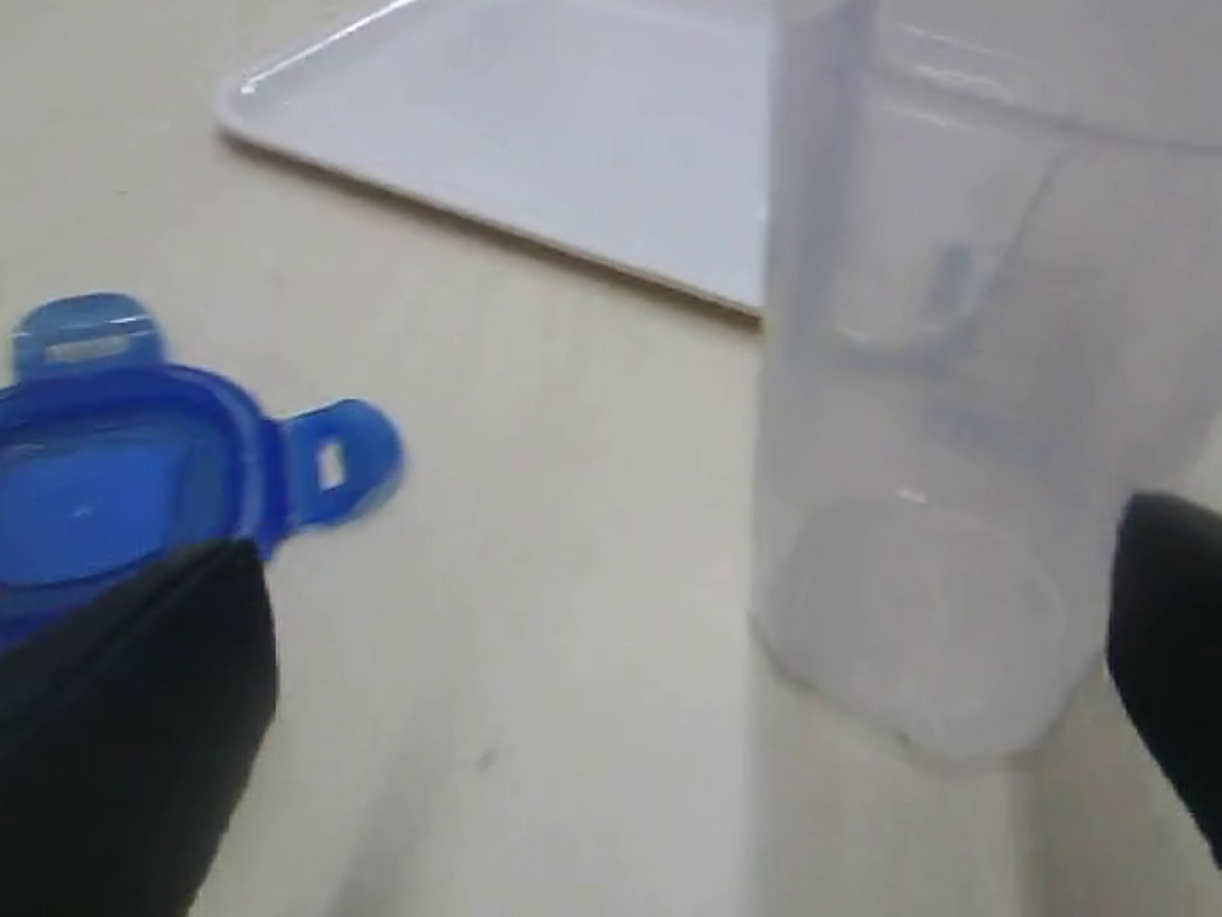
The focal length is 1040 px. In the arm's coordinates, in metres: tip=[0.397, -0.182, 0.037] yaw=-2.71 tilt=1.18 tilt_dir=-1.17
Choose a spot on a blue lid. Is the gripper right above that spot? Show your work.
Blue lid: at (134, 455)
Going straight down, the gripper lands at: (649, 890)
Error right in the picture ≈ -0.117 m
Error up in the picture ≈ 0.093 m
Picture right, in the arm's axes = (cos(yaw), sin(yaw)) = (cos(-2.71), sin(-2.71)) = (-0.908, -0.418)
Picture up, in the arm's axes = (-sin(yaw), cos(yaw)) = (0.418, -0.908)
Move = error right × picture right + error up × picture up = -0.117 × (-0.908, -0.418) + 0.093 × (0.418, -0.908) = (0.145, -0.036) m
Goal = tip + move = (0.397, -0.182) + (0.145, -0.036) = (0.542, -0.218) m
Length of the move = √(0.145² + (-0.036)²) = 0.149 m
Lined up (within 0.02 m)? 0.149 ≥ 0.02, so no
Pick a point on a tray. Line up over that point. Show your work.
Tray: at (573, 100)
Going straight down, the gripper lands at: (649, 890)
Error right in the picture ≈ -0.030 m
Error up in the picture ≈ 0.267 m
Picture right, in the arm's axes = (cos(yaw), sin(yaw)) = (cos(-2.71), sin(-2.71)) = (-0.908, -0.418)
Picture up, in the arm's axes = (-sin(yaw), cos(yaw)) = (0.418, -0.908)
Move = error right × picture right + error up × picture up = -0.030 × (-0.908, -0.418) + 0.267 × (0.418, -0.908) = (0.139, -0.230) m
Goal = tip + move = (0.397, -0.182) + (0.139, -0.230) = (0.536, -0.412) m
Length of the move = √(0.139² + (-0.230)²) = 0.269 m
Lined up before the move (within 0.02 m)? 0.269 ≥ 0.02, so no
